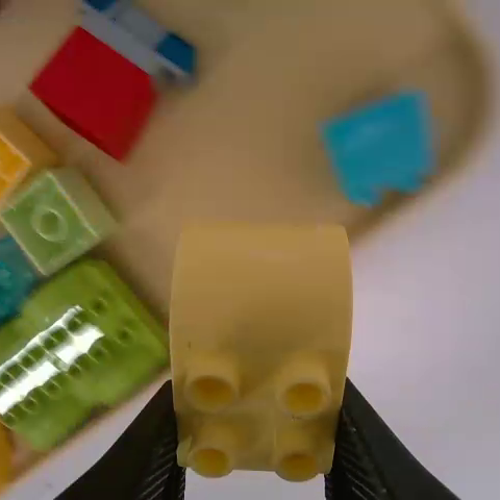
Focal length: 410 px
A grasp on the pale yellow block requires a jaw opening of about 3.4 centimetres.
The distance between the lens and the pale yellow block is 7.6 centimetres.
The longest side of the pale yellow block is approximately 5.2 centimetres.
